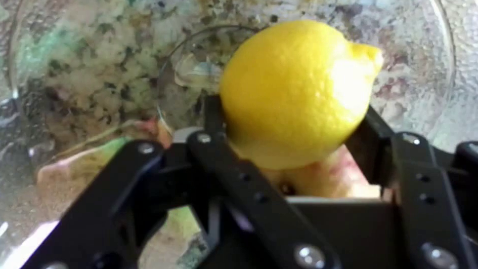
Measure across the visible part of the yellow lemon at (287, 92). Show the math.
Real size ≈ 5.8 cm
Endpoints: (226, 65), (357, 125)
Size in the image = √((357 - 226)² + (125 - 65)²) = 144 px
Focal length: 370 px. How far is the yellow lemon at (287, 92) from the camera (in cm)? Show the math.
Depth = focal length × real size / size in the image = 370 × 5.8 / 144 = 14.9 cm
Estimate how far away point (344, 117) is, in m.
0.139
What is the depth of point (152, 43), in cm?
22.0
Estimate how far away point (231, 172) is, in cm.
9.8
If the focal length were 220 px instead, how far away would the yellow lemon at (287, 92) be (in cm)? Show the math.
Depth = focal length × real size / size in the image = 220 × 5.8 / 144 = 8.9 cm
